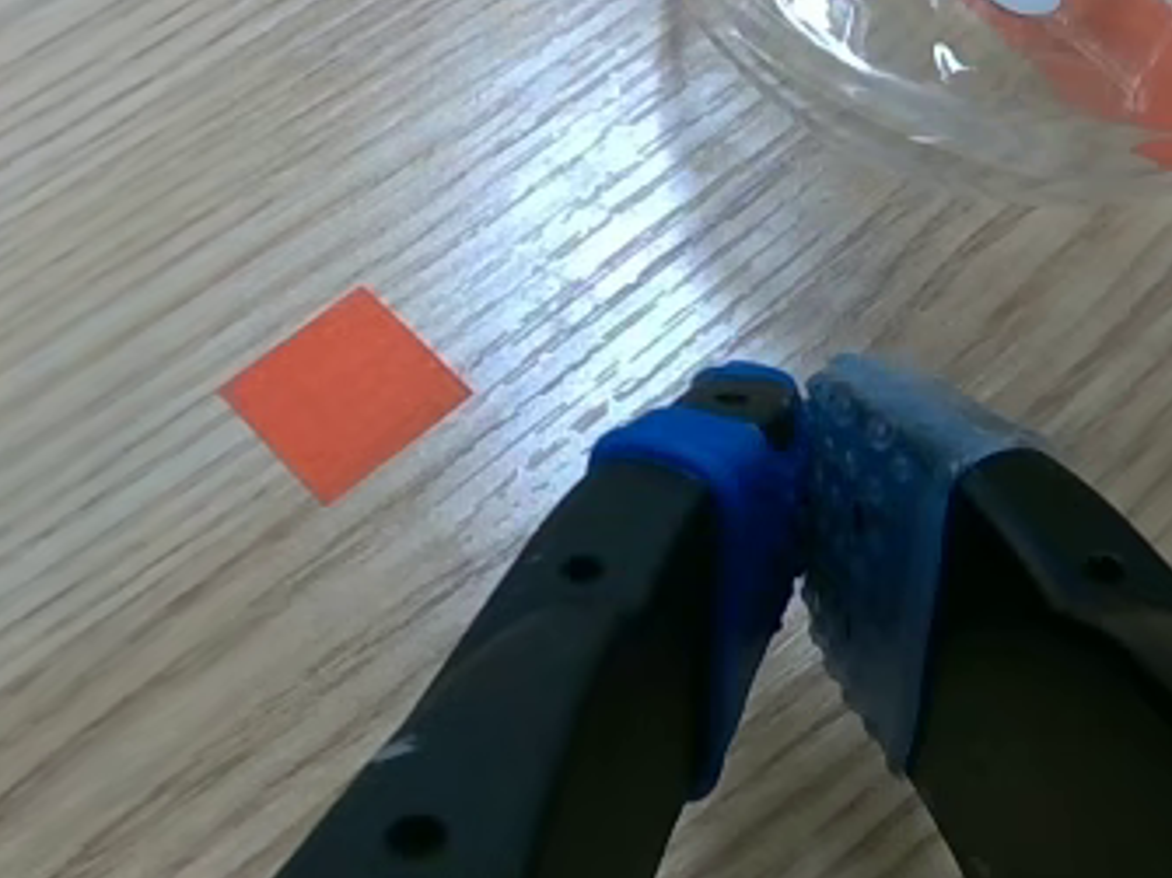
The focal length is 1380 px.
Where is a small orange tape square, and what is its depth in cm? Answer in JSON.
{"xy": [351, 390], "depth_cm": 15.1}
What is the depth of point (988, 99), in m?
0.17
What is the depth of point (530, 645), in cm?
8.2
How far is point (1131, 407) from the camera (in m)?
0.15
